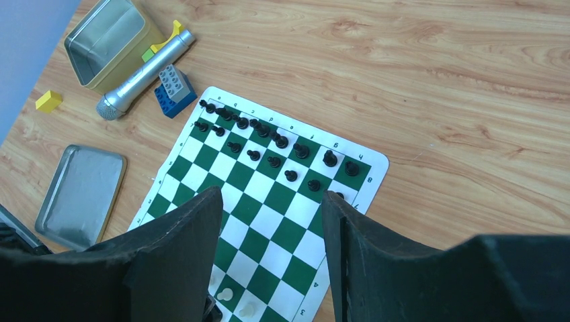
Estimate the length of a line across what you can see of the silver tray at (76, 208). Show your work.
Real span ≈ 19.1 cm
Edges: (63, 245), (97, 149)
Apparent span = √((97 − 63)² + (245 − 149)²) = 102 px
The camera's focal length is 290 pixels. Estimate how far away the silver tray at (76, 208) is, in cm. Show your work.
Distance = focal length × real span ÷ apparent span = 290 × 19.1 ÷ 102 = 54.3 cm
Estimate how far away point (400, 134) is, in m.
0.369
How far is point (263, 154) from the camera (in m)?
0.432
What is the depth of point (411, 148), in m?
0.360
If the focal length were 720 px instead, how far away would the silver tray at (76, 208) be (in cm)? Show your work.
Distance = focal length × real span ÷ apparent span = 720 × 19.1 ÷ 102 = 134.8 cm
